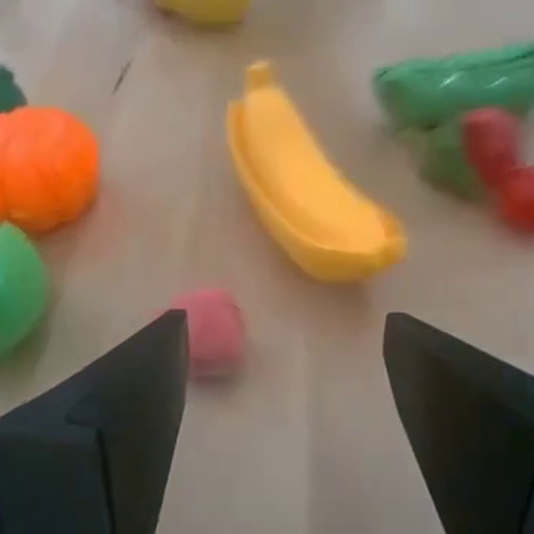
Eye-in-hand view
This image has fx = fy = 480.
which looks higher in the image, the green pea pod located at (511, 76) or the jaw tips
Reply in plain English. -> The green pea pod located at (511, 76) is higher in the image.
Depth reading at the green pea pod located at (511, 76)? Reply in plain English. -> Close to 206 millimetres.
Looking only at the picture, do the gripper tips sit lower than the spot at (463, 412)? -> No.
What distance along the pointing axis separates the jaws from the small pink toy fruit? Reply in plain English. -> Something like 38 millimetres.
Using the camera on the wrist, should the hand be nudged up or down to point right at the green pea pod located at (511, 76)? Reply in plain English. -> Looks like up.
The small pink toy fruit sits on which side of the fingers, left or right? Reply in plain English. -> From what I can see, left.
